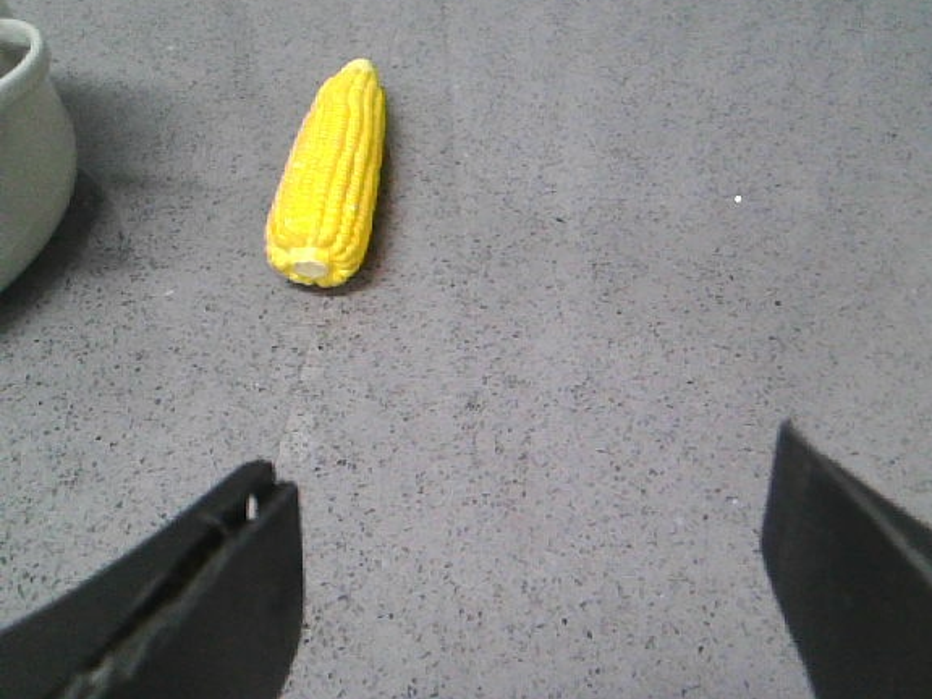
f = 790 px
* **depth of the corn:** 39.2 cm
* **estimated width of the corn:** 4.6 cm
